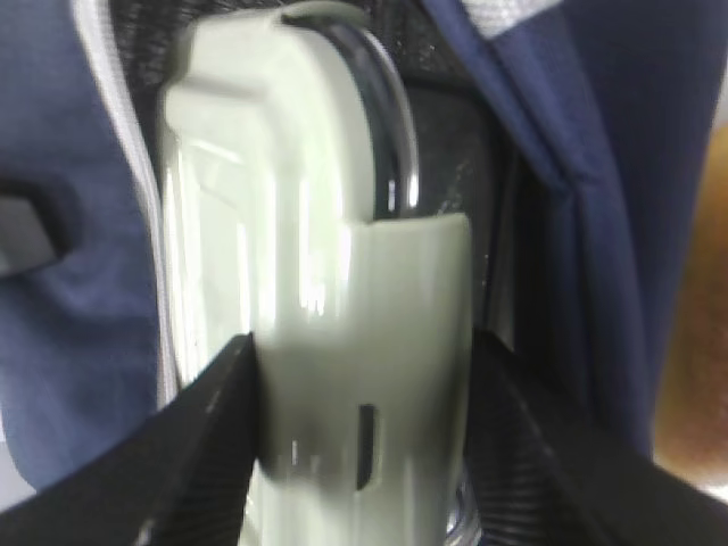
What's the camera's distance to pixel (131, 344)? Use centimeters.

approximately 18 centimeters

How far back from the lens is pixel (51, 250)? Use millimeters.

approximately 167 millimeters

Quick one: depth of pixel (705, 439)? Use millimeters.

approximately 161 millimeters

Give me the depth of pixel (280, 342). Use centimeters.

approximately 10 centimeters

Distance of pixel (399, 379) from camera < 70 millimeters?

no

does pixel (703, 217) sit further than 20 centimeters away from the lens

no

